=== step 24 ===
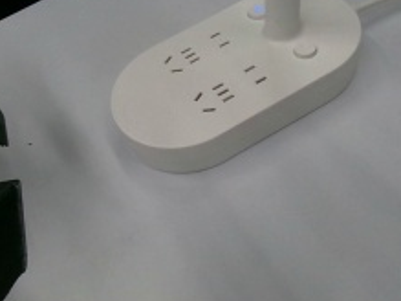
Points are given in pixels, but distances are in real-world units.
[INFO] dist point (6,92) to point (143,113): 6.3 inches
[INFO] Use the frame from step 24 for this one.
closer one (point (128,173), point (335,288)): point (335,288)
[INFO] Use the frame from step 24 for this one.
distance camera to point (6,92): 13.4 inches
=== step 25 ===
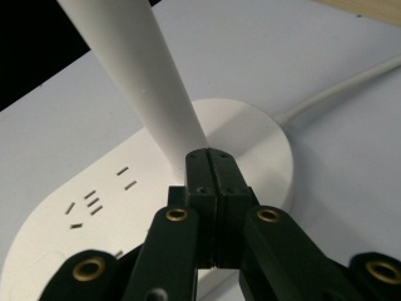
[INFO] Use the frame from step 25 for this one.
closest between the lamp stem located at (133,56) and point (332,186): the lamp stem located at (133,56)
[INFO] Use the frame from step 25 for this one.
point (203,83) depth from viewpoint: 9.1 inches
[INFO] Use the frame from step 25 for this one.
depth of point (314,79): 8.0 inches
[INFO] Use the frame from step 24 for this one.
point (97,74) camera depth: 13.1 inches
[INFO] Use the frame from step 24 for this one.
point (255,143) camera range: 10.4 inches
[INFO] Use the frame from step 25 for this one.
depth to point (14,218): 8.0 inches
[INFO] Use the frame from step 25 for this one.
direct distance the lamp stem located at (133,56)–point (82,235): 4.3 inches
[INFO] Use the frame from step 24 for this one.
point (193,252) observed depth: 9.0 inches
